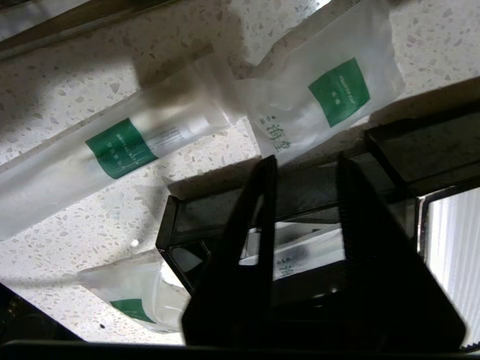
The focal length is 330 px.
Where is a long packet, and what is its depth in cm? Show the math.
Pixel: (120, 147)
Edge pixels: (78, 129), (107, 185)
Size in pixels = sqrt((107 - 78)**2 + (185 - 129)**2) = 63 px
Actual size ~ 3.3 cm
Depth = focal length * actual size / size in pixels = 330 * 3.3 / 63 = 17.3 cm
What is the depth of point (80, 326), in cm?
27.9
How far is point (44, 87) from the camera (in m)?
0.161
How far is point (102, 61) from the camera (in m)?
0.158
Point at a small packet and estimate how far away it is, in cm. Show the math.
Pixel: (330, 94)
Edge pixels: (251, 124), (391, 43)
Size in pixels = sqrt((391 - 251)**2 + (124 - 43)**2) = 162 px
Actual size ~ 8.3 cm
Depth = focal length * actual size / size in pixels = 330 * 8.3 / 162 = 16.9 cm
